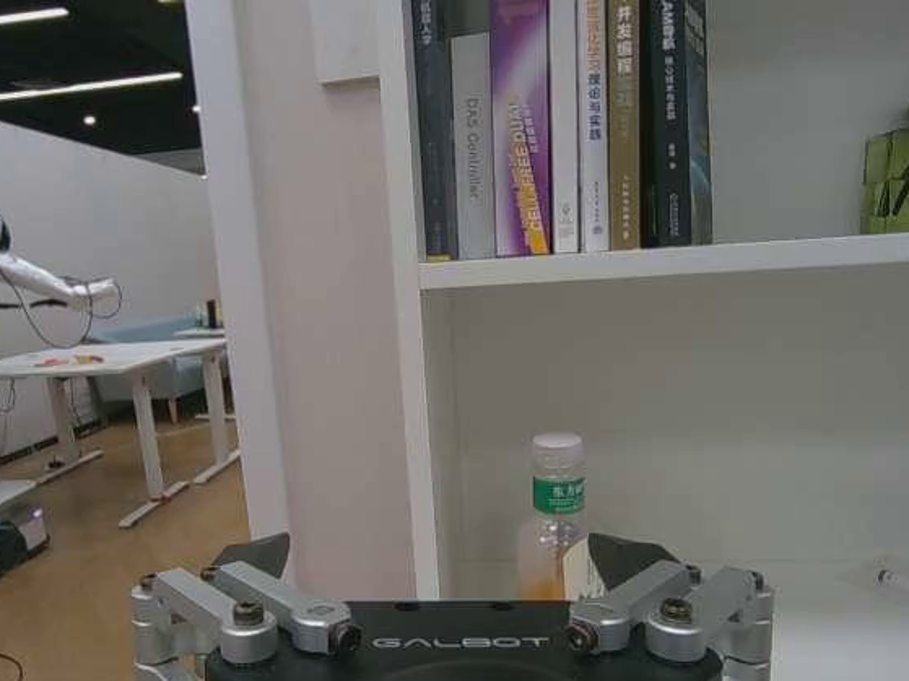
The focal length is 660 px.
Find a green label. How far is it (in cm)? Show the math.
Location: (555, 496)
Edge pixels: (534, 496), (584, 496)
Size in the image = 584 - 534 = 50 px
Actual size ≈ 3.8 cm
Depth = focal length * actual size / size in the image = 660 * 3.8 / 50 = 50.2 cm
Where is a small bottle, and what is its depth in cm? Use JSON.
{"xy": [552, 532], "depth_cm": 50.9}
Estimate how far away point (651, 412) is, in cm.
69.8
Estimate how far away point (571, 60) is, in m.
0.467
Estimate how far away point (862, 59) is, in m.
0.596
